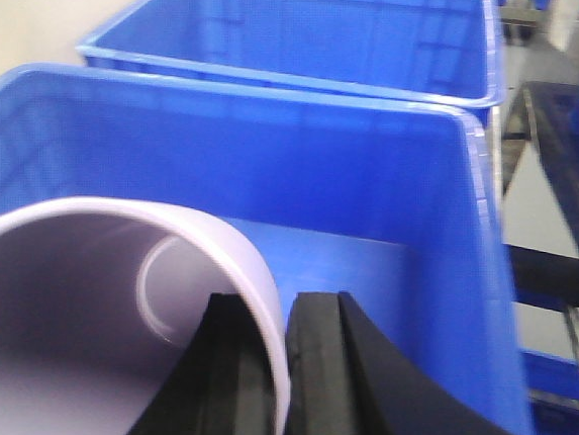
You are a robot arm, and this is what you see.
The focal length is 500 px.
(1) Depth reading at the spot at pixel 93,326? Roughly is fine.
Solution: Estimated at 16 cm.
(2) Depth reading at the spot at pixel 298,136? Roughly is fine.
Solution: Estimated at 45 cm.
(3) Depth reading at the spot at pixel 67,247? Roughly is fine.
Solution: Estimated at 13 cm.
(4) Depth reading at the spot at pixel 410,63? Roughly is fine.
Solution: Estimated at 73 cm.
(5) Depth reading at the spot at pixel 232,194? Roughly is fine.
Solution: Estimated at 51 cm.
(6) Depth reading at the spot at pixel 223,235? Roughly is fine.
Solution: Estimated at 12 cm.
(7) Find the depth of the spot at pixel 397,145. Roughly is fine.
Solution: Close to 44 cm.
